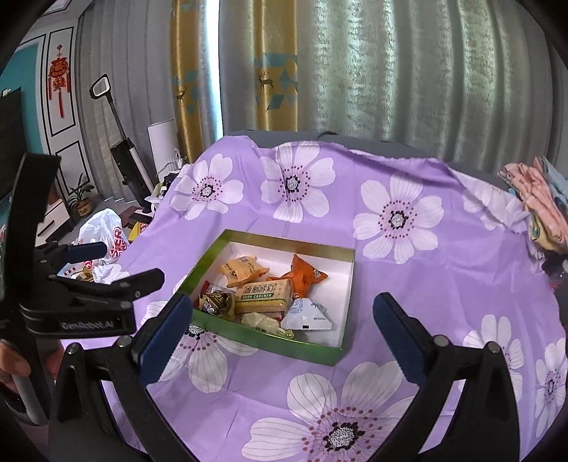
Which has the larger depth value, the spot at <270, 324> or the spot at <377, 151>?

the spot at <377, 151>

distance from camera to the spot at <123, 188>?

156.4 centimeters

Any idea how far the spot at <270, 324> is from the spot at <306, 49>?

101.7 centimeters

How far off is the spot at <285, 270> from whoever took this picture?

44.1 centimeters

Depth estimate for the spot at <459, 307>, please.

31.2 centimeters

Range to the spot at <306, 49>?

70.1 centimeters

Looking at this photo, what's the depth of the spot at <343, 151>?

52.0 centimeters

